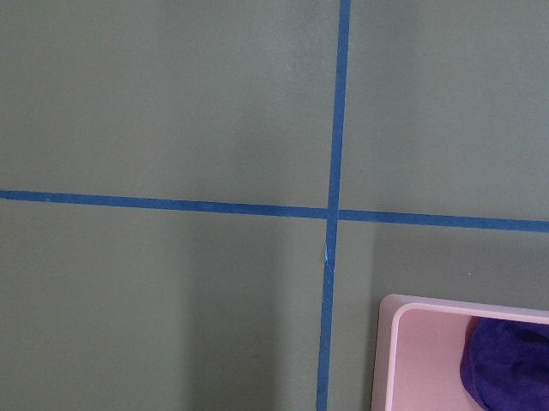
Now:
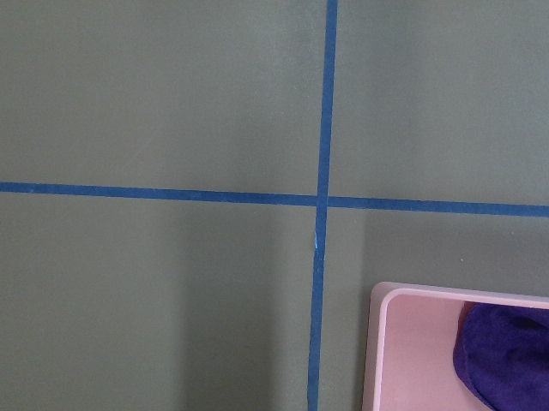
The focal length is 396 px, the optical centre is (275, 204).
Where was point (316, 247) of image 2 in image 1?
[326, 259]
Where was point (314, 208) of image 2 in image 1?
[324, 221]
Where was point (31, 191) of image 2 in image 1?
[46, 200]
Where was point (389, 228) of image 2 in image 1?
[397, 241]
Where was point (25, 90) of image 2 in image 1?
[42, 101]
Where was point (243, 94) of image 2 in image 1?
[256, 109]
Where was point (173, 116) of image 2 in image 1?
[188, 129]
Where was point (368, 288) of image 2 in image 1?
[377, 301]
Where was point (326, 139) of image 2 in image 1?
[337, 154]
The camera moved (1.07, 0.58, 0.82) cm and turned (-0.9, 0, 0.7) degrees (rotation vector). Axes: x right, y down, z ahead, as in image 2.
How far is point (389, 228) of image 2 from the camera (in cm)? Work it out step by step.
Same point in image 1: (397, 241)
Lens distortion: small
Without the rotation = (397, 241) rotated by (0.9, 0, -0.7) degrees = (397, 233)
Shift in x = 397 − 389 = 8 px, too small to triangulate
Estimated depth ≈ 36.4 cm
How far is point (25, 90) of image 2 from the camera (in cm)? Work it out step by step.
Same point in image 1: (42, 101)
Lens distortion: small
Without the rotation = (42, 101) rotated by (0.9, 0, -0.7) degrees = (40, 97)
Shift in x = 40 − 25 = 15 px
Pixels from centre = 40 − 275 = -235 px
Depth = (focal length × move right − pixels from centre × move ahead) / shift = (396 × 1.07 − (-235) × 0.82) / 15 = (423.72 − (-192.7)) / 15 = 616.42 / 15 = 41.1 cm
